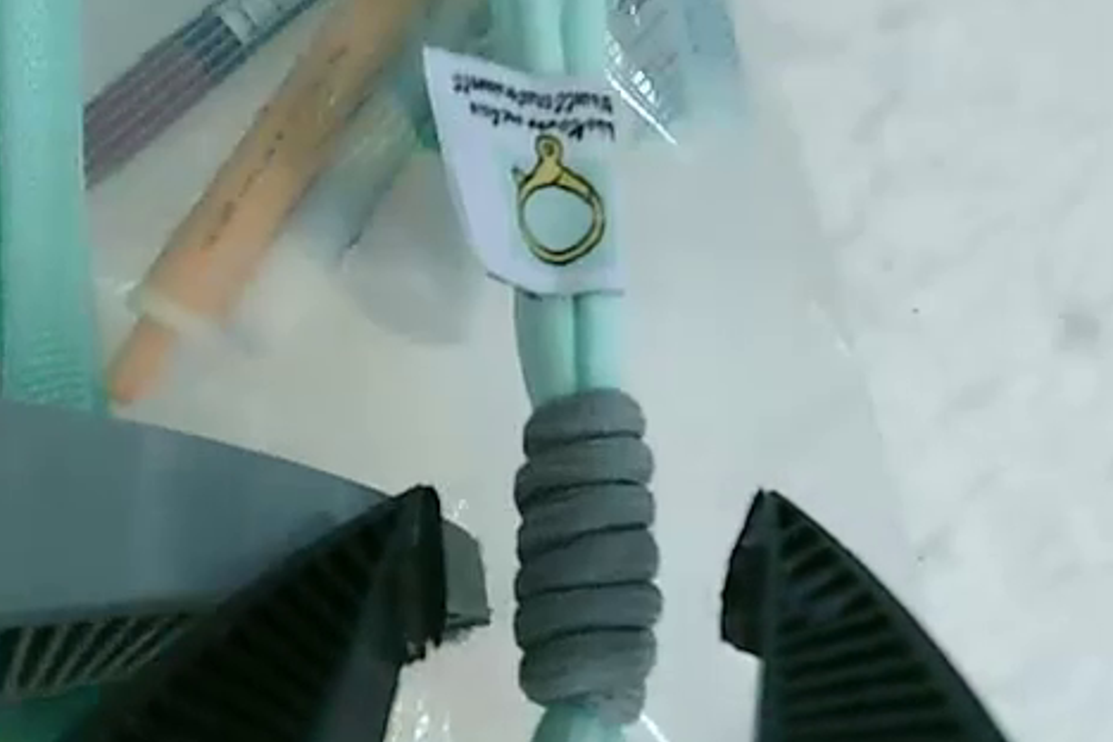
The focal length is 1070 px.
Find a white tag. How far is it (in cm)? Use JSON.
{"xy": [526, 141], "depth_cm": 14.1}
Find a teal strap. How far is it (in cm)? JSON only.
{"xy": [24, 184], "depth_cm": 13.2}
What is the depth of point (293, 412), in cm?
24.7
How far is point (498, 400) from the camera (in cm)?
25.2
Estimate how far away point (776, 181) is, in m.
0.245
